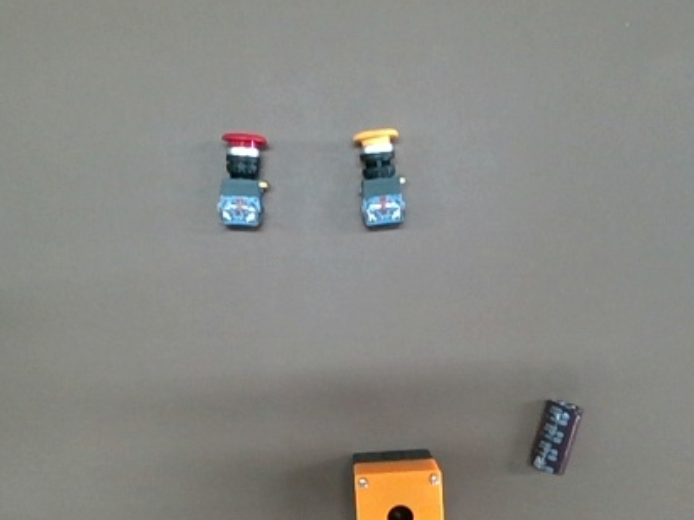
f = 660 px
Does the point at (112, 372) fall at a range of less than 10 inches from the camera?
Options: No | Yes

No

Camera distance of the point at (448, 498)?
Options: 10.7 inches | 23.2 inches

23.2 inches

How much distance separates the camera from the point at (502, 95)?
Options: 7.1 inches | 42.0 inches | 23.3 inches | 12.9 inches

23.3 inches

